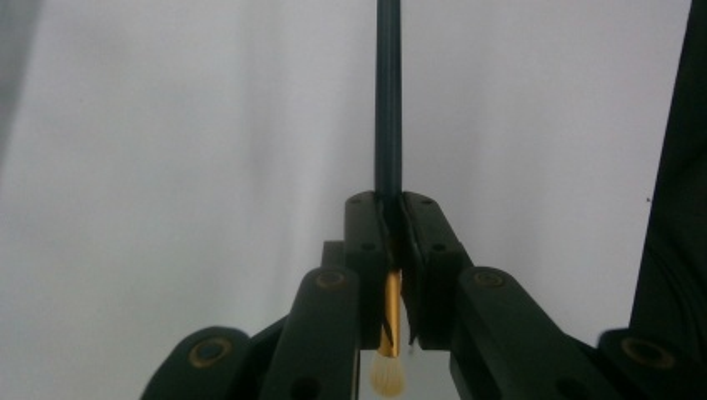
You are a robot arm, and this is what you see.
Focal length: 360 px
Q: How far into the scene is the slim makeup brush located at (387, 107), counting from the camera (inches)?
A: 3 in.
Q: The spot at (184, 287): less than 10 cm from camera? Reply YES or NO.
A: NO.
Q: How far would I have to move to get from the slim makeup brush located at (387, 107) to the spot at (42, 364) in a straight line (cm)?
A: 17 cm.
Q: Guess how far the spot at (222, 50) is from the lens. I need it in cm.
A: 16 cm.
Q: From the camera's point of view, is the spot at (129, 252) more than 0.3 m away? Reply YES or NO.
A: NO.
